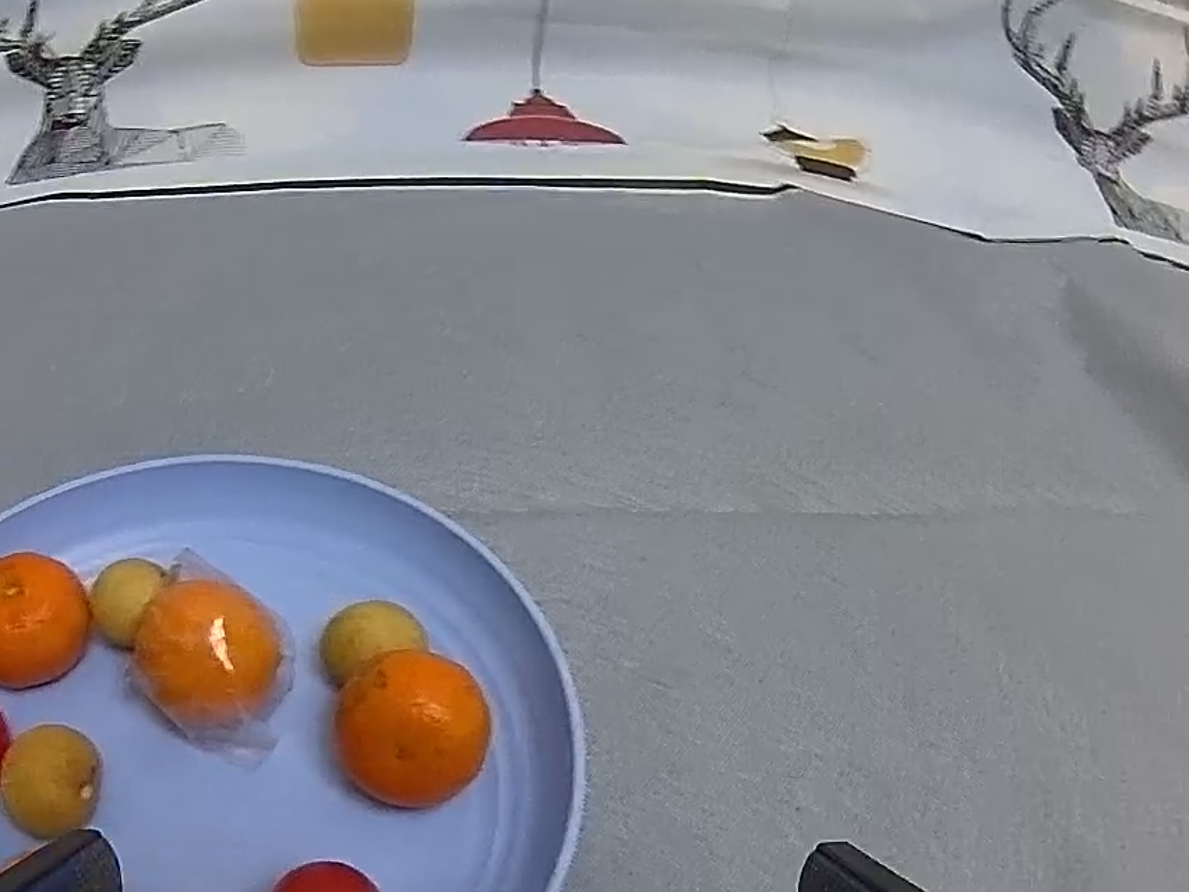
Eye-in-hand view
After spinning the image half a turn, is the orange @ column 412, row 725 on the right-hand side?

Yes

Scanning this image left to right, as in English, would you reach the orange @ column 412, row 725 before or after the centre?

Before

